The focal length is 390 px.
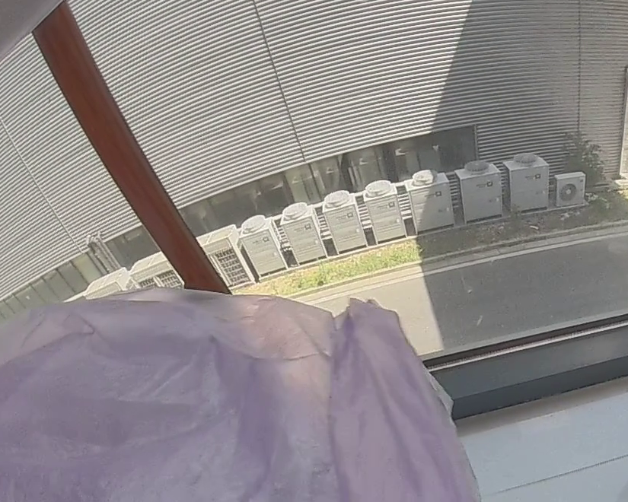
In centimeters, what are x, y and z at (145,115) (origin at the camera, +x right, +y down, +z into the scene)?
(-18.8, -15.3, 45.6)

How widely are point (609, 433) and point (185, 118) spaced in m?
0.686

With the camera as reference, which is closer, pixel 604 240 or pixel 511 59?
pixel 511 59

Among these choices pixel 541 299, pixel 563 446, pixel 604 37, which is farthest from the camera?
pixel 541 299

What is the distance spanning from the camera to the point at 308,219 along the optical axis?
0.516 metres

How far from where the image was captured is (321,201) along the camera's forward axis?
19.81 inches

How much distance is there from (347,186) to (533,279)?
0.985ft

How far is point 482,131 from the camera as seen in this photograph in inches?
17.39

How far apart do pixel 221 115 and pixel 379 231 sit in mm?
230

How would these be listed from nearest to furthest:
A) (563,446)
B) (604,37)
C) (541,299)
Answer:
(604,37) → (563,446) → (541,299)

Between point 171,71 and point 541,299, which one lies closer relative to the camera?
point 171,71

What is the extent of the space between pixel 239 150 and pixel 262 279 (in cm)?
17.8

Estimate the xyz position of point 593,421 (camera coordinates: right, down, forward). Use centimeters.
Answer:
(40.6, 23.5, 44.5)

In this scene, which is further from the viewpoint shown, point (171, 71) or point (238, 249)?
point (238, 249)

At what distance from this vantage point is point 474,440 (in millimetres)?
504

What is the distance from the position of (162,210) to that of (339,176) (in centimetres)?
23.2

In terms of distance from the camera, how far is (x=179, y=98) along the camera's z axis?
0.448m

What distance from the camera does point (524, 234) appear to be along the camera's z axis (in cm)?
49.8

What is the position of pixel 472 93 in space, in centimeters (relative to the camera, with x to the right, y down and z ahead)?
(16.1, -18.2, 42.3)

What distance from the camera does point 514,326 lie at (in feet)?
1.866

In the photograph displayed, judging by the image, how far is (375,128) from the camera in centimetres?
45.3

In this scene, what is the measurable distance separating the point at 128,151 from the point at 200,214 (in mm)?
236

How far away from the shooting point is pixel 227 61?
16.81 inches
